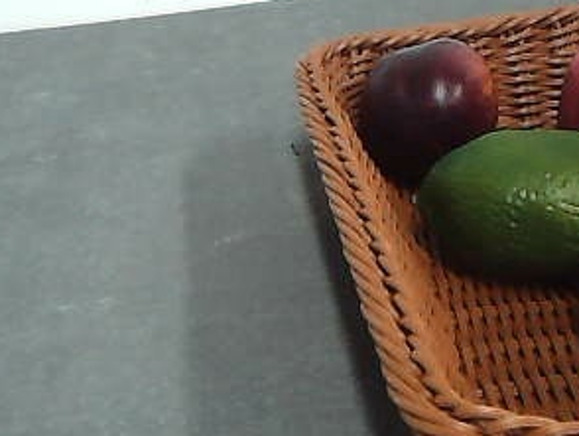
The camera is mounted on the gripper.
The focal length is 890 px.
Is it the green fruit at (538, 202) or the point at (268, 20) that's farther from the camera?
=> The point at (268, 20).
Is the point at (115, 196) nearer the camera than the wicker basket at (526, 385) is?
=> No.
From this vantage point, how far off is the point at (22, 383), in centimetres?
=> About 32.7 centimetres.
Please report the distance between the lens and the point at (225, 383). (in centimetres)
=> About 32.0 centimetres.
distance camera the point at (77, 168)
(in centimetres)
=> About 48.4 centimetres.
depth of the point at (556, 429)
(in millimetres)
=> About 201 millimetres.
